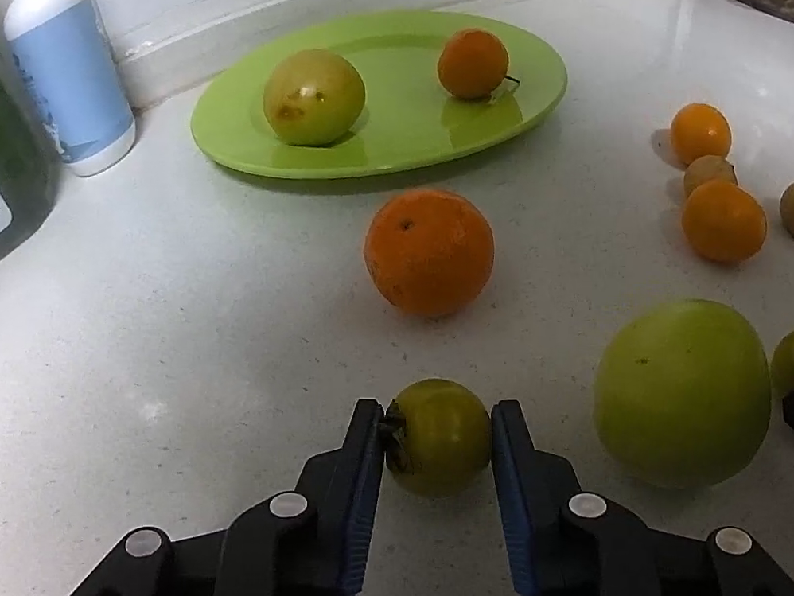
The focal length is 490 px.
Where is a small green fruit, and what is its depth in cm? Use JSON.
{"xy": [439, 448], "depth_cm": 10.5}
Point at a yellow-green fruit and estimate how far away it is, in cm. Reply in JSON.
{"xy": [313, 96], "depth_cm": 20.2}
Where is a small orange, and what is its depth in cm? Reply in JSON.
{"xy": [472, 62], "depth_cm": 23.3}
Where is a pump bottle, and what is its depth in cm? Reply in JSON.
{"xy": [65, 60], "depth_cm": 19.8}
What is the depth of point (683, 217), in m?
0.171
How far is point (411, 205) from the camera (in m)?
0.151
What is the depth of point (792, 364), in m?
0.120
